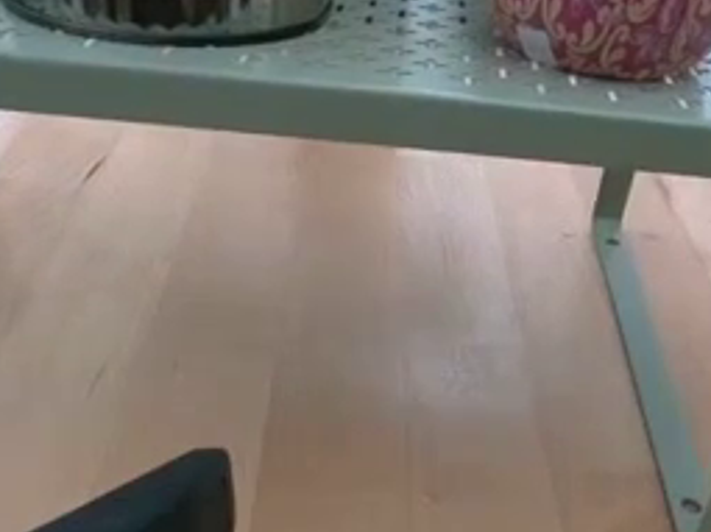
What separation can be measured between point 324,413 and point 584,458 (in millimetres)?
88

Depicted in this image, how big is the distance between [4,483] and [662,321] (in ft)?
0.815

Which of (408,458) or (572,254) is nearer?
(408,458)

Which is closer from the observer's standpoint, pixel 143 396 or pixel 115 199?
pixel 143 396

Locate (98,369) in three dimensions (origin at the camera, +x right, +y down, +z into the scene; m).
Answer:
(-0.085, 0.036, 0.319)

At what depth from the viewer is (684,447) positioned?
292 mm

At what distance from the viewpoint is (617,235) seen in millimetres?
421

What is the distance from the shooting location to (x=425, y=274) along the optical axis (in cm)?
38.6

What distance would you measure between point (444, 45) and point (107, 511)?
0.501 ft

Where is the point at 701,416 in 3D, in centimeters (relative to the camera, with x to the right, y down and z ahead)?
(12.5, 5.4, 31.1)

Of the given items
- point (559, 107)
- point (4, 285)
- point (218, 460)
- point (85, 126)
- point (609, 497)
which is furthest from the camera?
point (85, 126)

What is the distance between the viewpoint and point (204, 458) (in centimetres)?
10.4

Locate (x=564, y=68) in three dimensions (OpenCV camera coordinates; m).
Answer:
(0.047, -0.044, 0.204)

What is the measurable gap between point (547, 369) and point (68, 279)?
18.7cm

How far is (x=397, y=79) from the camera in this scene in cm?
19.2

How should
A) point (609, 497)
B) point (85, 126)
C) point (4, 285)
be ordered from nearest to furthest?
point (609, 497) < point (4, 285) < point (85, 126)

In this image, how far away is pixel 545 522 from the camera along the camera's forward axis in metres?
0.265

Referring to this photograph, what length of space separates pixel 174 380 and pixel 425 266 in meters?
0.123

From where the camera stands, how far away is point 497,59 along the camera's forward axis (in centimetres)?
20.8

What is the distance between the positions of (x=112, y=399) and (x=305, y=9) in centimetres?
15.5

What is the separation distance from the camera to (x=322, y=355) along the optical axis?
33.3cm

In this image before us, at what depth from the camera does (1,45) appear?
19.4 centimetres

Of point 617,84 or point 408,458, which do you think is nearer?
point 617,84
